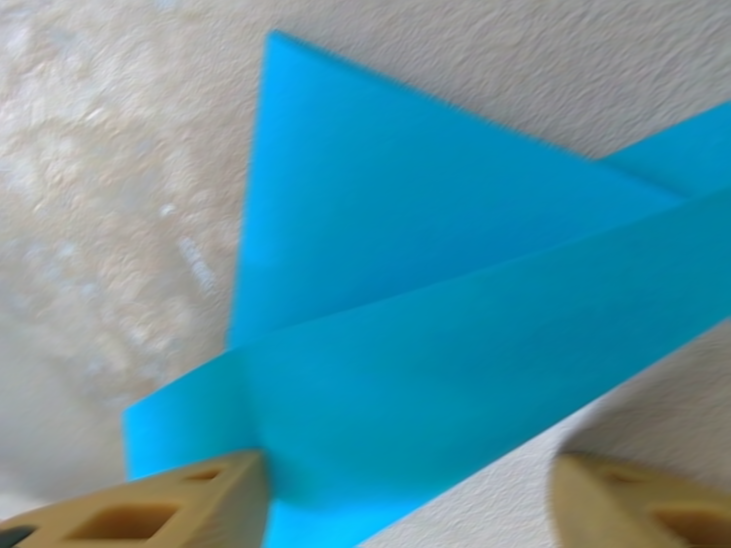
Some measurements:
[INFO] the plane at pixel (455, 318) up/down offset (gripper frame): Up: 3.5 centimetres
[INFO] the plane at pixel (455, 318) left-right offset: Right: 0.6 centimetres
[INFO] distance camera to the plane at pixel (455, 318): 7.4 centimetres
